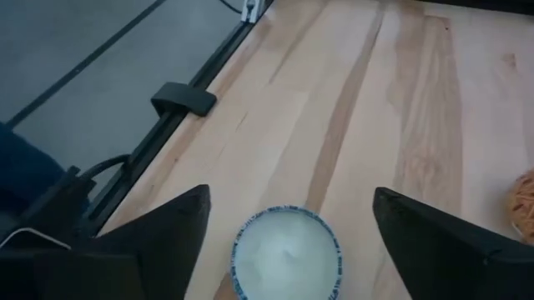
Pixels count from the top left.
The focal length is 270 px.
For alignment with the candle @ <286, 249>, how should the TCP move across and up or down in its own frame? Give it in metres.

0.003 right and 0.070 down

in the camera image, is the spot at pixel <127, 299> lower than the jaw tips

yes

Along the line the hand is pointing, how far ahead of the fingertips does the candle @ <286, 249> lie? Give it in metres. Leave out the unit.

0.051

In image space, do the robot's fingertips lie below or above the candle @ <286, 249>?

above

